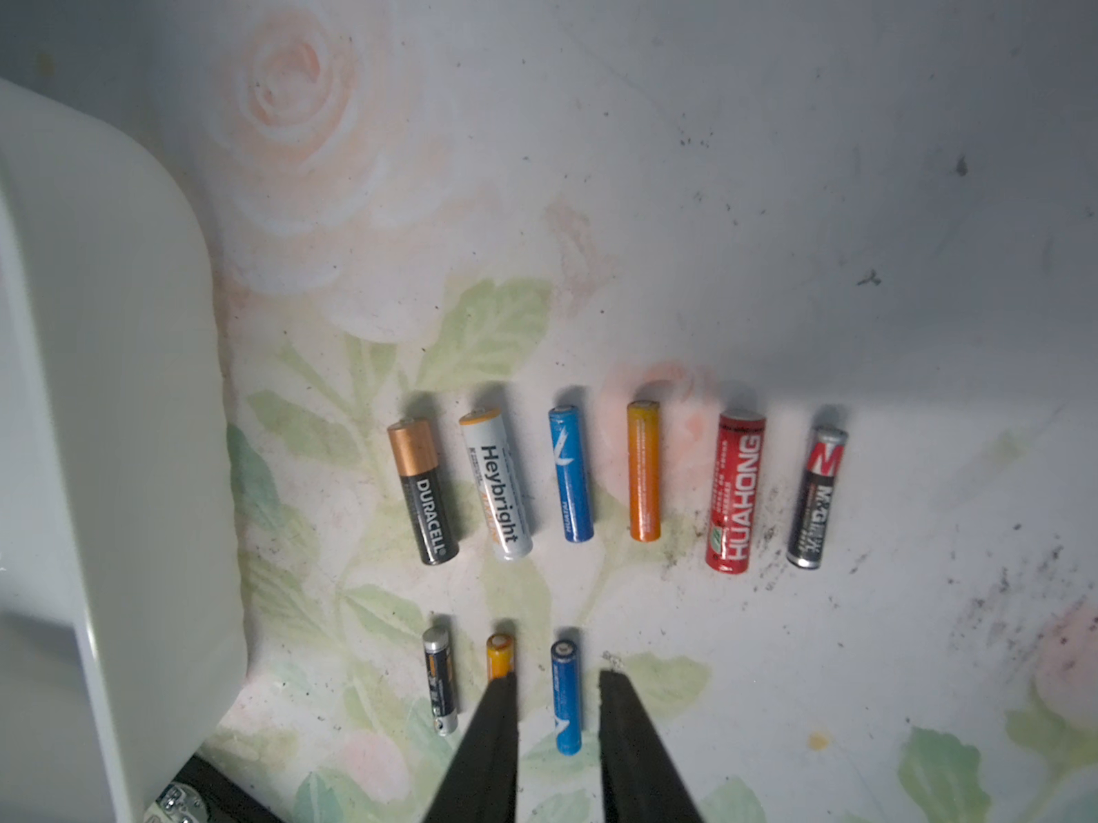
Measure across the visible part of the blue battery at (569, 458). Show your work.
Physical span ≈ 4.4 cm
Edges: (563, 406), (579, 542)
Span in the image = √((579 - 563)² + (542 - 406)²) = 137 px
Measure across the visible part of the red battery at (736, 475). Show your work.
Physical span ≈ 4.9 cm
Edges: (726, 573), (744, 411)
Span in the image = √((744 - 726)² + (573 - 411)²) = 163 px
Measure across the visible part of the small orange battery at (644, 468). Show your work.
Physical span ≈ 4.4 cm
Edges: (643, 400), (646, 541)
Span in the image = √((646 - 643)² + (541 - 400)²) = 141 px
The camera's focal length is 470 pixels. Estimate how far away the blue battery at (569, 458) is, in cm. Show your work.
Depth = focal length × physical span / span in the image = 470 × 4.4 / 137 = 15.1 cm
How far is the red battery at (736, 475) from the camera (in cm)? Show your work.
Depth = focal length × physical span / span in the image = 470 × 4.9 / 163 = 14.1 cm
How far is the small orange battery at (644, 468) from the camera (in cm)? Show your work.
Depth = focal length × physical span / span in the image = 470 × 4.4 / 141 = 14.7 cm
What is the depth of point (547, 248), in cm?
14.5
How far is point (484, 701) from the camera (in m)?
0.08
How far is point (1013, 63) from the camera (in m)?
0.12
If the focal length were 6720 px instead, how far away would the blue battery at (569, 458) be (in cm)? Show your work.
Depth = focal length × physical span / span in the image = 6720 × 4.4 / 137 = 215.8 cm
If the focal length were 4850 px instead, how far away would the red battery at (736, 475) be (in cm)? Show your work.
Depth = focal length × physical span / span in the image = 4850 × 4.9 / 163 = 145.8 cm
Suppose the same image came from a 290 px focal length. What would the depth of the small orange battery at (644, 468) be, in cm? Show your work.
Depth = focal length × physical span / span in the image = 290 × 4.4 / 141 = 9.0 cm
